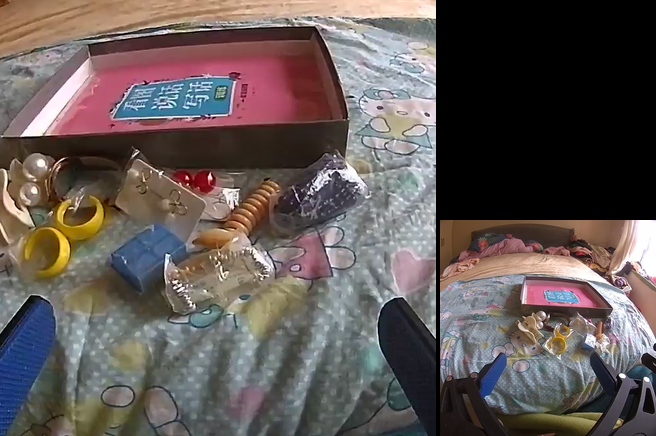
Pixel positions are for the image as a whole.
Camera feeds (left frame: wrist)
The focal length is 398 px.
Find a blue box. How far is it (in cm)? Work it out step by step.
Position in the image: (146, 261)
Edge pixels: (123, 280), (171, 232)
Size in the image = √((171 - 123)² + (280 - 232)²) = 68 px
True size ≈ 4.5 cm
Depth = focal length × true size / size in the image = 398 × 4.5 / 68 = 26.3 cm
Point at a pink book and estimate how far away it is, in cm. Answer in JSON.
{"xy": [195, 90], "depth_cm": 41.4}
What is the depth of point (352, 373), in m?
0.20
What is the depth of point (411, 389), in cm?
8.3
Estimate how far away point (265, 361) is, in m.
0.21
